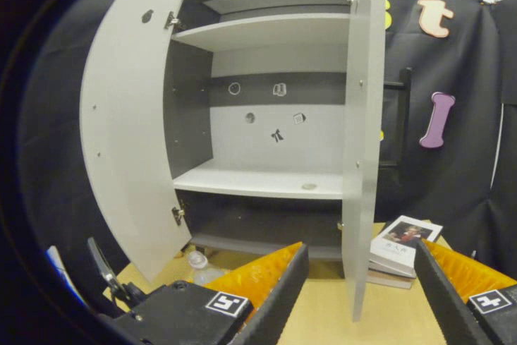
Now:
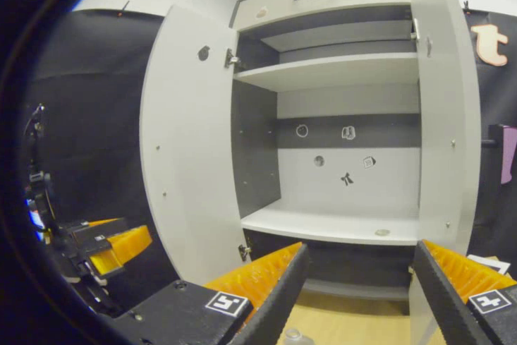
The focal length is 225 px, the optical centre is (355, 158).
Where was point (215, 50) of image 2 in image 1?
[158, 13]
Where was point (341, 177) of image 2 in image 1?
[271, 134]
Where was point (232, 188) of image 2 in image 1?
[163, 147]
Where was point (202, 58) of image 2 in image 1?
[144, 21]
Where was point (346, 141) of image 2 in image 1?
[277, 98]
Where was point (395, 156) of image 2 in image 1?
[325, 113]
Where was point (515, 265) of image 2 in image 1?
[449, 229]
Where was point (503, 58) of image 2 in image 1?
[445, 31]
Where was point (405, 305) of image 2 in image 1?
[339, 267]
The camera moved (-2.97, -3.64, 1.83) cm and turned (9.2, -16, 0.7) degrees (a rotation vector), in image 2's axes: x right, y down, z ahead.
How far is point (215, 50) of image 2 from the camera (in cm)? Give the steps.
In image 1: (158, 13)
Lens distortion: too large to triangulate
Depth by eye ≈ 41.4 cm
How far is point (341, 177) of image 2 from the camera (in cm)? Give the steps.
In image 1: (271, 134)
Lens distortion: small
With the camera's turn undone = (271, 134) rotated by (-9.2, 16, -0.7) degrees = (338, 171)
Shift in y = 171 − 177 = -6 px, too small to triangulate
Depth by eye ≈ 75.7 cm
